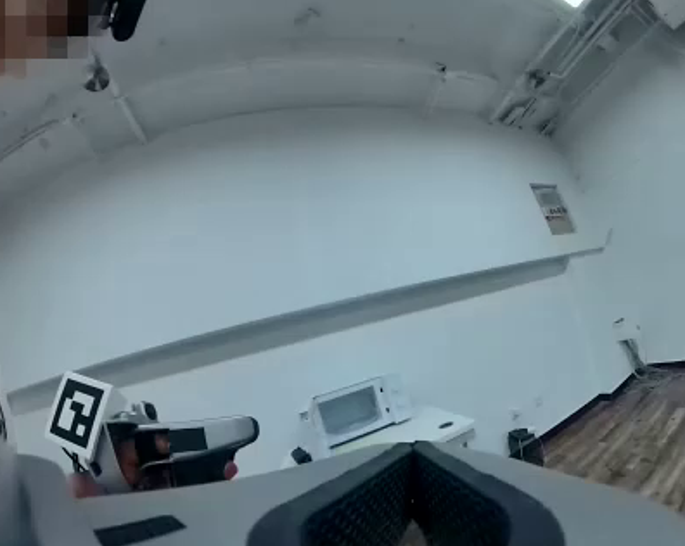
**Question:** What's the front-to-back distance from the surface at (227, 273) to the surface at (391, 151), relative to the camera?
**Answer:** 1.3 feet

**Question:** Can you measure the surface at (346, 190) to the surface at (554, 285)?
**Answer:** 6.3 feet

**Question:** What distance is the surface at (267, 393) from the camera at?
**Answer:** 4.8 feet

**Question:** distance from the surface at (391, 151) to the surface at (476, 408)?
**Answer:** 6.5 feet

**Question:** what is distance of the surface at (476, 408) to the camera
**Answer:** 4.7 feet

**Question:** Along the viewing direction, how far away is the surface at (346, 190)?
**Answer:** 5.8 feet

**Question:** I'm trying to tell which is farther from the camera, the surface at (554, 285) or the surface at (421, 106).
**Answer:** the surface at (421, 106)

